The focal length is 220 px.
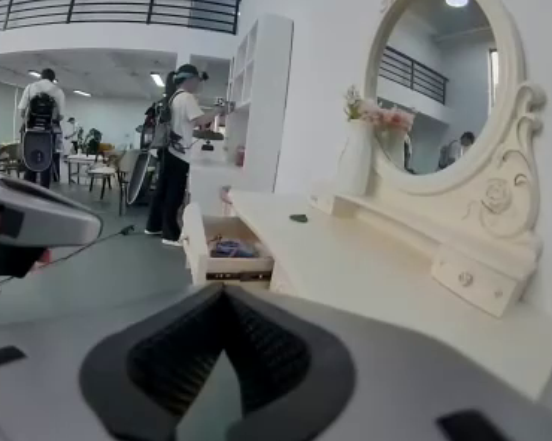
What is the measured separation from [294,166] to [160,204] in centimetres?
123.5

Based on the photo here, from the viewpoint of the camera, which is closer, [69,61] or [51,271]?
[51,271]

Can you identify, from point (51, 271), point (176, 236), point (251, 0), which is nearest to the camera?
point (51, 271)

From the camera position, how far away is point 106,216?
6.913 feet

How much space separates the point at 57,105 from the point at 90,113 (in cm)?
238.9

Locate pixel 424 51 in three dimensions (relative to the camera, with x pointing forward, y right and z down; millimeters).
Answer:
(528, 479, -479)

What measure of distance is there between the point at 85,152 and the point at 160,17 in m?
2.659

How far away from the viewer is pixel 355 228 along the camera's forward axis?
701mm

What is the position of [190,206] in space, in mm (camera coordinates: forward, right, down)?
(757, -301, -45)

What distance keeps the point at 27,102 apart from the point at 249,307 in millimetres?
2815

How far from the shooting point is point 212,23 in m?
2.779

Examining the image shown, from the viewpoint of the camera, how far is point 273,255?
0.492 meters

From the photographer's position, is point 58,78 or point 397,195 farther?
point 58,78

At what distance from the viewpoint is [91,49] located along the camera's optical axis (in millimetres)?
2178

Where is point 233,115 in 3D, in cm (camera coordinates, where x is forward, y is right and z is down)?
(194.2, -38.2, -99.0)

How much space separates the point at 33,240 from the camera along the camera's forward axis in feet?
0.342

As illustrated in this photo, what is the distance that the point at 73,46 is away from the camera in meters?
1.997

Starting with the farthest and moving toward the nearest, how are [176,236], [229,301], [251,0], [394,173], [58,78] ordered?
[58,78], [251,0], [176,236], [394,173], [229,301]

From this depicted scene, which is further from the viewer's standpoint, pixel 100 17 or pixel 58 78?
pixel 58 78

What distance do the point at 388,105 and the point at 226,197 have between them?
93.5 centimetres

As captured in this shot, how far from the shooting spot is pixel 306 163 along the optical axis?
120.6 centimetres

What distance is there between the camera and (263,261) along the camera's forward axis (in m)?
0.541

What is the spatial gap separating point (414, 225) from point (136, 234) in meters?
2.165
